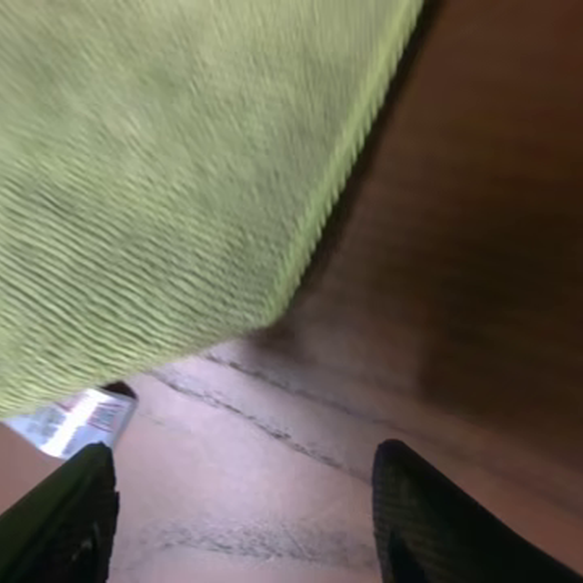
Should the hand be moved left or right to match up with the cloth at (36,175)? My answer: left.
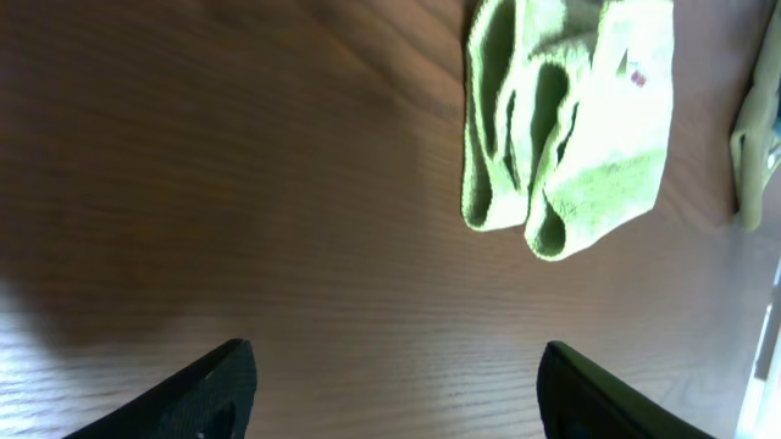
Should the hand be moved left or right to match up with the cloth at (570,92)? My answer: right.
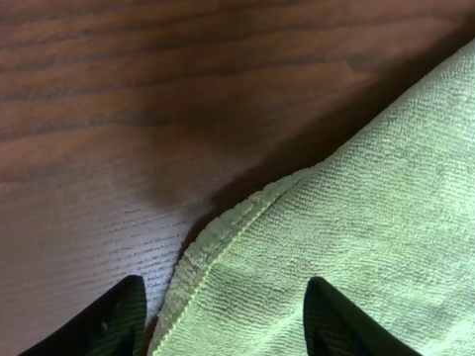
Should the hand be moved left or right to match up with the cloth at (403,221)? My answer: right.
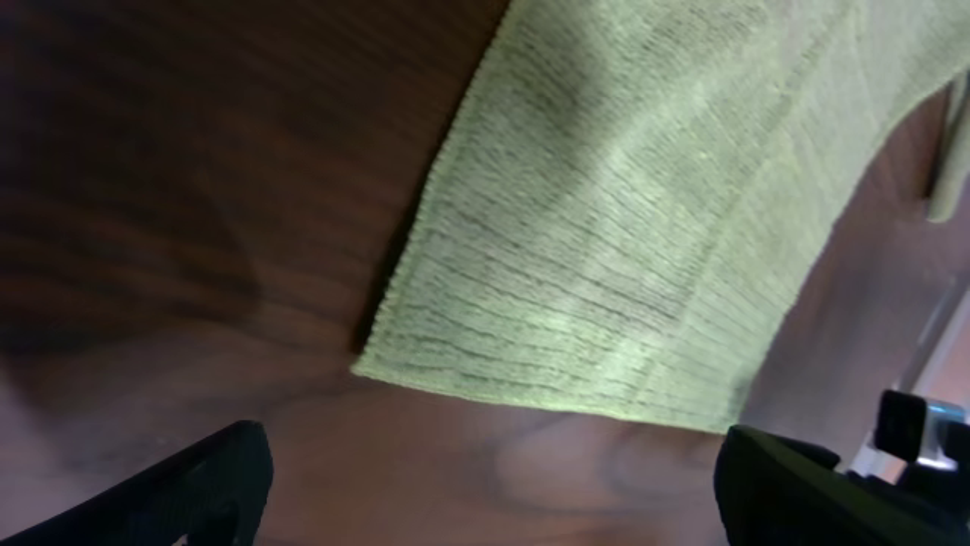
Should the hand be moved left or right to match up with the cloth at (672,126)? My answer: right.
